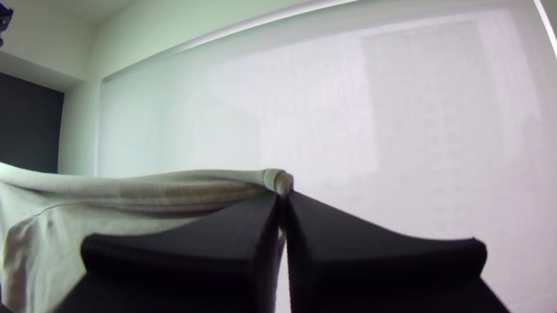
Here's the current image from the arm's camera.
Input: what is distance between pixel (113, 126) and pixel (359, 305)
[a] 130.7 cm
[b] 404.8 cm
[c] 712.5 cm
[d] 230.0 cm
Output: [a]
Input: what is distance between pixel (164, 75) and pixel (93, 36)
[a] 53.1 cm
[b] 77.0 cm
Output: [b]
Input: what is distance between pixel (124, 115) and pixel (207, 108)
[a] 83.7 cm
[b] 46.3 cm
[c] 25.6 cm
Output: [b]
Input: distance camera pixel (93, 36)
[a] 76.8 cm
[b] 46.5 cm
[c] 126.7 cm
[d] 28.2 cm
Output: [c]
